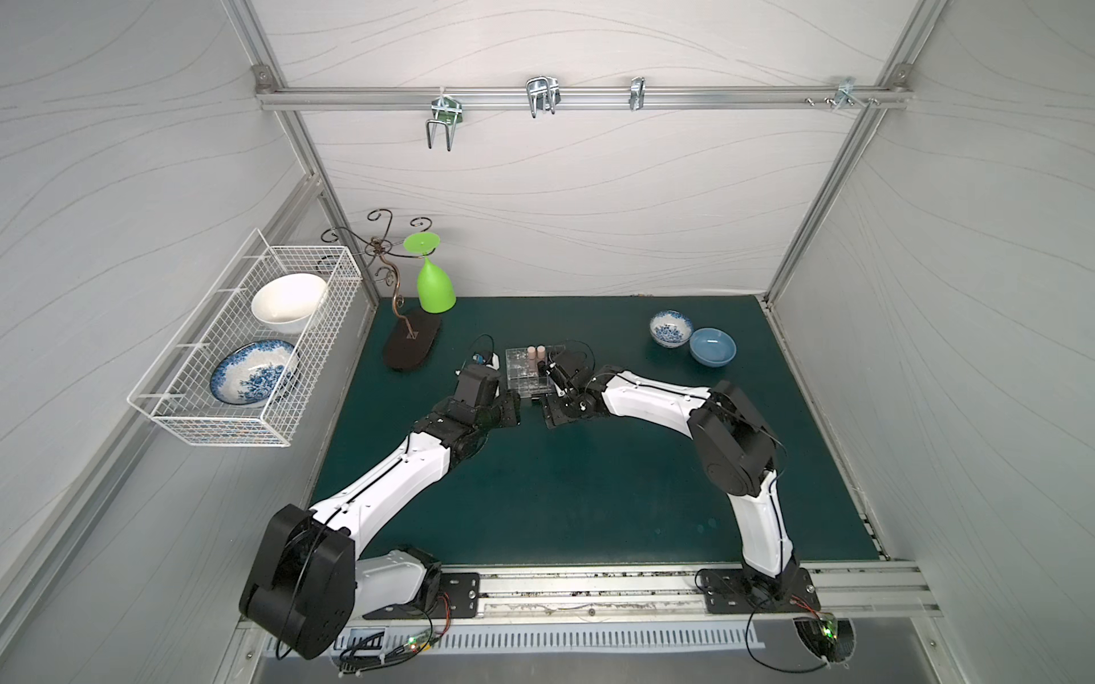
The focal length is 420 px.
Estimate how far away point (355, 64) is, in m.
0.80
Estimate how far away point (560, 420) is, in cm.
86.5
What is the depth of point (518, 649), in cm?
69.8
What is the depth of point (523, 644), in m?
0.70
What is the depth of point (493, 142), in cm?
91.7
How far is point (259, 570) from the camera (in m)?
0.42
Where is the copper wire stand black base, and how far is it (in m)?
(410, 341), 1.114 m
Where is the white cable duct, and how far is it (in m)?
(467, 638), 0.707 m
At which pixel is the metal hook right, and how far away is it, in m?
(844, 95), 0.792 m
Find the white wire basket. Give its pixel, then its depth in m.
(238, 369), 0.643 m
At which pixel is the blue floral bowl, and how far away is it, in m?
(670, 329), 1.146 m
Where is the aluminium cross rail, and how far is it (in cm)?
(833, 93), 80.1 cm
